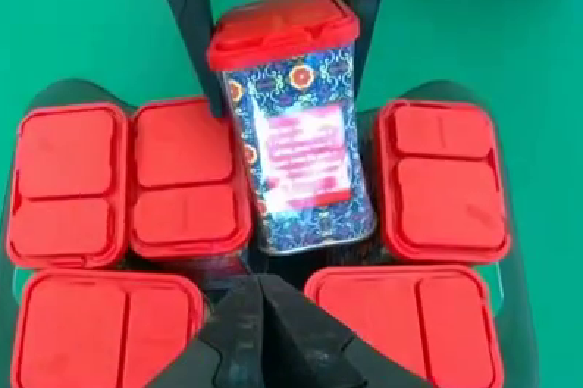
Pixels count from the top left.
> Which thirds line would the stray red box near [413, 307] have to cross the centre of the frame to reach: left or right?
Left.
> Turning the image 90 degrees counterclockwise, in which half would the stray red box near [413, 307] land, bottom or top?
Top.
